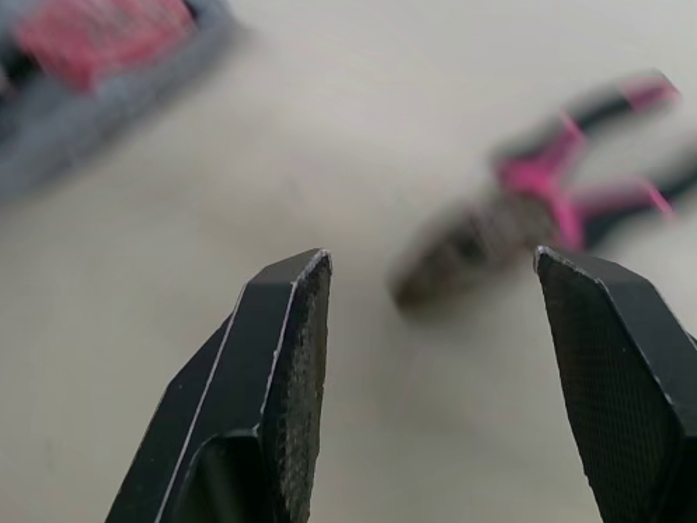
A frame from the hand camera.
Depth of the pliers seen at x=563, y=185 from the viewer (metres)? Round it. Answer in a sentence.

Its depth is about 0.19 m.

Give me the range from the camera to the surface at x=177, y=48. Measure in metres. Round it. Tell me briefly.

Looks like 0.21 m.

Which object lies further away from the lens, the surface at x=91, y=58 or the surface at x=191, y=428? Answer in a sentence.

The surface at x=91, y=58 is further away.

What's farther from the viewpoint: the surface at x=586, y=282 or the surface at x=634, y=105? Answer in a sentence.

It would be the surface at x=634, y=105.

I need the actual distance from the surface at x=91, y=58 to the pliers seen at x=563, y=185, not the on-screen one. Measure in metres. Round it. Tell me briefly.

Roughly 0.18 m in a straight line.

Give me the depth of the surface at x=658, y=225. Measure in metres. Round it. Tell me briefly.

0.18 m or so.

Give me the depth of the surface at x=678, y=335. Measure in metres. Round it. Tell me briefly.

Estimated at 0.06 m.

